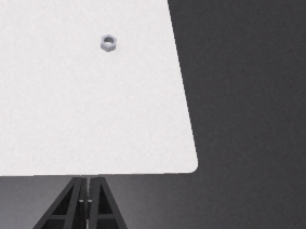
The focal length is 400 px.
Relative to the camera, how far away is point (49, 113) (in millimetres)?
362

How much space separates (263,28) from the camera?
47.8cm

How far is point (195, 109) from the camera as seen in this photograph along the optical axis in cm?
40.1

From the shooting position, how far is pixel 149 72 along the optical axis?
0.409 meters

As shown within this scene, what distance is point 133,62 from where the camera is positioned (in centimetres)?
41.1
